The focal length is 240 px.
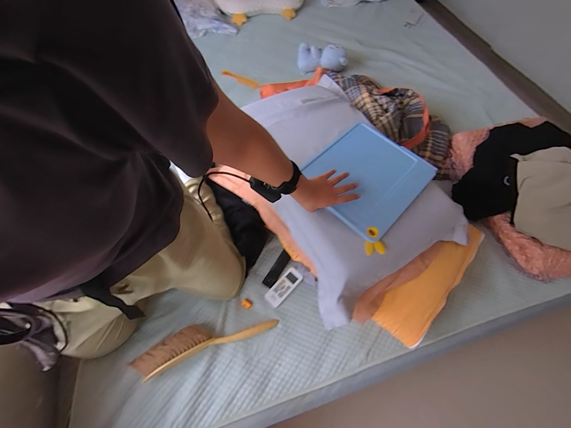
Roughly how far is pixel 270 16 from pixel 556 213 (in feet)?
4.84

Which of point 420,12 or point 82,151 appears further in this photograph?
point 420,12

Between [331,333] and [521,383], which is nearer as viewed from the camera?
[331,333]

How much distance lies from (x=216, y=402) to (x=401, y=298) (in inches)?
21.61

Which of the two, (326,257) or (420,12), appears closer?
(326,257)

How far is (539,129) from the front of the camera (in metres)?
0.83

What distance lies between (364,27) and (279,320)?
150.8cm

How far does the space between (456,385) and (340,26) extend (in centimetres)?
174.4

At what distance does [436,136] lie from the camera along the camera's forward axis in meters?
0.91

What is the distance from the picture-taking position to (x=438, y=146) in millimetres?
922

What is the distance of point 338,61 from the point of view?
42.77 inches

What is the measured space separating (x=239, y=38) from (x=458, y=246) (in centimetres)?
133.7

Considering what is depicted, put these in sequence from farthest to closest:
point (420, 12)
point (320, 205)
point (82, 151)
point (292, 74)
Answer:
point (420, 12)
point (292, 74)
point (320, 205)
point (82, 151)

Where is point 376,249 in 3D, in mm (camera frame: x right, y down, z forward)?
(205, 80, 552)

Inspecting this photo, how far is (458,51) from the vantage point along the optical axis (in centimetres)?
121.9

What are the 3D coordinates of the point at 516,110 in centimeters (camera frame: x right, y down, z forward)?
(96.0, -43.1, 101.6)

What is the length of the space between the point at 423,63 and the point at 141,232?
1.46 metres

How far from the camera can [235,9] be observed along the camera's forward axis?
1271mm

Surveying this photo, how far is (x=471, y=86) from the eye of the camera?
112.8cm

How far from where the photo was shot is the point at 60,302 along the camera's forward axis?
0.45m

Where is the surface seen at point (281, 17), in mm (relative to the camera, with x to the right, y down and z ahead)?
(-25, -1044, 1300)

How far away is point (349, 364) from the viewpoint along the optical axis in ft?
2.19

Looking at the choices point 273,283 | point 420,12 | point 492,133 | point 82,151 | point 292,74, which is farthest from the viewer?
point 420,12
